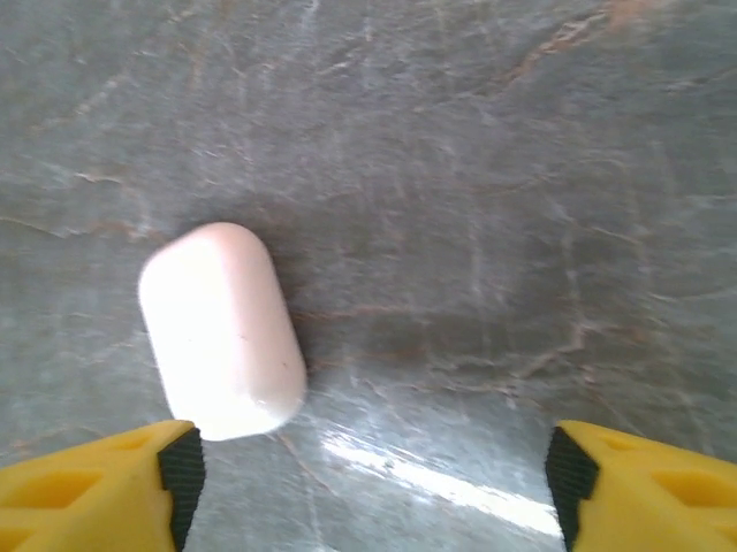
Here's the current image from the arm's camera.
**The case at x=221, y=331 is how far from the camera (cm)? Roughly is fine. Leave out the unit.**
12

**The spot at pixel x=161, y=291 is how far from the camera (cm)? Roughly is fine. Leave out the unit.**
12

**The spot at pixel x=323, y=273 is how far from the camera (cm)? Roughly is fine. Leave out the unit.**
13

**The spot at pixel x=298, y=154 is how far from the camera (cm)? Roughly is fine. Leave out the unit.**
13

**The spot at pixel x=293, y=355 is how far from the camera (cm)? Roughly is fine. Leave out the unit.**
12

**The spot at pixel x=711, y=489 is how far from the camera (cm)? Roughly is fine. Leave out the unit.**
7

